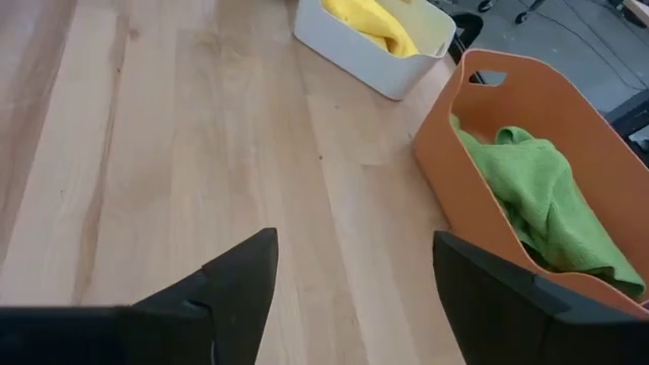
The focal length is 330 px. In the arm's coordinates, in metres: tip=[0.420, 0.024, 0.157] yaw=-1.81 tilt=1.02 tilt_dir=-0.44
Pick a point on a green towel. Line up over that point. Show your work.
Green towel: at (523, 167)
Spot straight below the gripper: (272, 336)
Error right in the image ≈ 0.207 m
Error up in the image ≈ 0.143 m
Image right, in the arm's axes = (cos(yaw), sin(yaw)) = (cos(-1.81), sin(-1.81)) = (-0.237, -0.972)
Image up, in the arm's axes = (-sin(yaw), cos(yaw)) = (0.972, -0.237)
Move = error right · image right + error up · image up = 0.207 · (-0.237, -0.972) + 0.143 · (0.972, -0.237) = (0.090, -0.235) m
Target = tip + move = (0.420, 0.024) + (0.090, -0.235) = (0.510, -0.211) m
Length of the move = √(0.090² + (-0.235)²) = 0.252 m
Lined up before moving (within 0.02 m)? 0.252 ≥ 0.02, so no
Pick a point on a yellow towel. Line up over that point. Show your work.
Yellow towel: at (361, 21)
Spot straight below the gripper: (272, 336)
Error right in the image ≈ 0.061 m
Error up in the image ≈ 0.340 m
Image right, in the arm's axes = (cos(yaw), sin(yaw)) = (cos(-1.81), sin(-1.81)) = (-0.237, -0.972)
Image up, in the arm's axes = (-sin(yaw), cos(yaw)) = (0.972, -0.237)
Move = error right · image right + error up · image up = 0.061 · (-0.237, -0.972) + 0.340 · (0.972, -0.237) = (0.316, -0.140) m
Target = tip + move = (0.420, 0.024) + (0.316, -0.140) = (0.736, -0.116) m
Length of the move = √(0.316² + (-0.140)²) = 0.346 m
Lined up before moving (within 0.02 m)? 0.346 ≥ 0.02, so no
